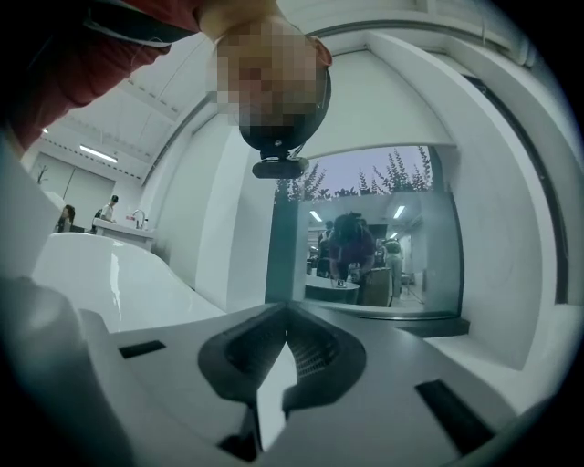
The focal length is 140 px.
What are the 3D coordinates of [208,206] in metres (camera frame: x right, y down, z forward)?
(-0.333, -0.117, 0.509)

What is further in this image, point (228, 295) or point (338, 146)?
point (338, 146)

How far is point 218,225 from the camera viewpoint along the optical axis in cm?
45.2

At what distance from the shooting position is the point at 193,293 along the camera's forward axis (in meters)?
0.399

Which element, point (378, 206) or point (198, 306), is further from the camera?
point (378, 206)

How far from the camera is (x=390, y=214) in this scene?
0.565 m

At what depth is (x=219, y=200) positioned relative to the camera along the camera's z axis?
1.581 feet

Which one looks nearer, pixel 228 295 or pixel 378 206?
pixel 228 295

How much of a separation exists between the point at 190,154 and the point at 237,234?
175.7 centimetres

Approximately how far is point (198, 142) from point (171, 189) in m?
0.683

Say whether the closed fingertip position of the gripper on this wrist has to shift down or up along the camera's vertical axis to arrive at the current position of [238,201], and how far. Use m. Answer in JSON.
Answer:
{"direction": "up", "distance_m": 0.165}

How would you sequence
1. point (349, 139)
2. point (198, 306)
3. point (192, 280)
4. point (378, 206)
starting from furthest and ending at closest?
point (192, 280) > point (378, 206) > point (349, 139) > point (198, 306)

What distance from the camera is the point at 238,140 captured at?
1.753ft

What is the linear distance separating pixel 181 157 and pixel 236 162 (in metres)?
1.943

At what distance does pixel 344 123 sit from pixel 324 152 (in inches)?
7.32

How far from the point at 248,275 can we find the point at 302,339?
1.391 ft

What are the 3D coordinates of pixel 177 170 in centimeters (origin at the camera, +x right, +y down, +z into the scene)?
(-154.9, -89.8, 147.8)

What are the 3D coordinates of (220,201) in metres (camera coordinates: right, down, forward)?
(-0.262, -0.129, 0.478)

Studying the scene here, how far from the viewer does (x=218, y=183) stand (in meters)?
0.514

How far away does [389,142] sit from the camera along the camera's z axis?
0.378 metres

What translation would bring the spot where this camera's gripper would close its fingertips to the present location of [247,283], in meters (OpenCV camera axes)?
(-0.143, 0.117, 0.355)

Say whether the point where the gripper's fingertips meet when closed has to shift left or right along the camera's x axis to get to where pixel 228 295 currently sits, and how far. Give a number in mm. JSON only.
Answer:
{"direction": "left", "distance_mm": 181}

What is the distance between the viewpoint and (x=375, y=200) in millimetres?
593

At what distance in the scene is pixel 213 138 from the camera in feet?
3.639

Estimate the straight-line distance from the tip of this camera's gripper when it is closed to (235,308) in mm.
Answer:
387

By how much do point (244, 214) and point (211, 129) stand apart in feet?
5.391

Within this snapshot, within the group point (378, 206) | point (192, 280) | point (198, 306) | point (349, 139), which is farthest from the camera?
point (192, 280)
